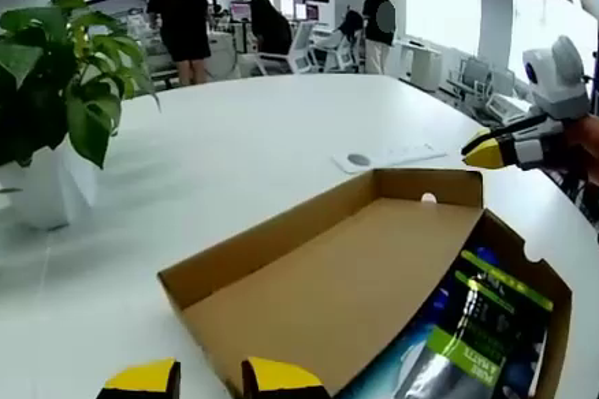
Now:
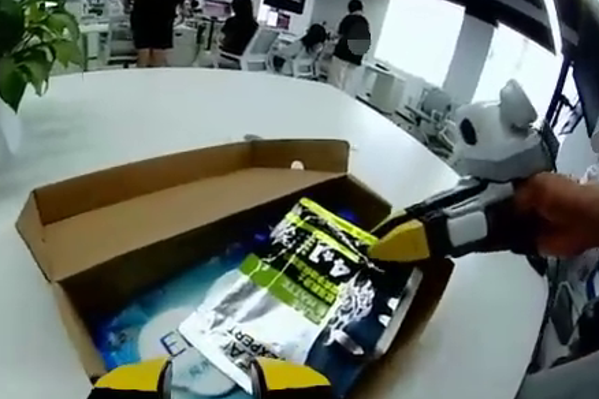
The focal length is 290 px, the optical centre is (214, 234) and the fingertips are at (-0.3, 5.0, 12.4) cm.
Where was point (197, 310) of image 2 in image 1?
[394, 396]
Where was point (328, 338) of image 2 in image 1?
[497, 395]
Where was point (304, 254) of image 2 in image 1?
[476, 317]
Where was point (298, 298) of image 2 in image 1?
[476, 363]
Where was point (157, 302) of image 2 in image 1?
[353, 397]
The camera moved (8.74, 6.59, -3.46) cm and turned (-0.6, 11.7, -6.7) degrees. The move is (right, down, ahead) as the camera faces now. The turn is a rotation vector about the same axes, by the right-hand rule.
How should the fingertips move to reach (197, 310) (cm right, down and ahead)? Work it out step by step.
Same point in image 1: (394, 396)
Lens distortion: too large to triangulate
Estimated depth ≈ 20.0 cm
Right of the camera ≈ -1.2 cm
Down from the camera ≈ 5.4 cm
Offset = (right, down, depth) − fingertips = (-1.2, 5.4, 20.0) − (-0.3, 5.0, 12.4) = (-0.9, 0.4, 7.6) cm
Would the fingertips close on that exact spot? no
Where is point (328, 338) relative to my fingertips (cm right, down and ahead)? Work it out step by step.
Same point in image 1: (497, 395)
Lens distortion: too large to triangulate
Estimated depth ≈ 17.6 cm
Right of the camera ≈ 7.7 cm
Down from the camera ≈ 7.0 cm
Offset = (right, down, depth) − fingertips = (7.7, 7.0, 17.6) − (-0.3, 5.0, 12.4) = (8.0, 2.0, 5.2) cm
Would the fingertips close on that exact spot? no
